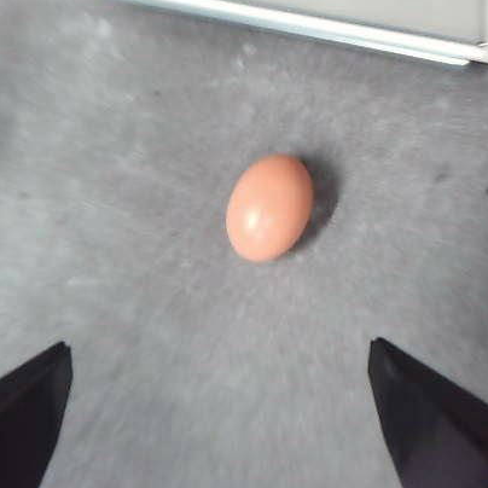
**Question:** Width across the egg at pixel 271,201, please.
**Answer:** 4.3 centimetres

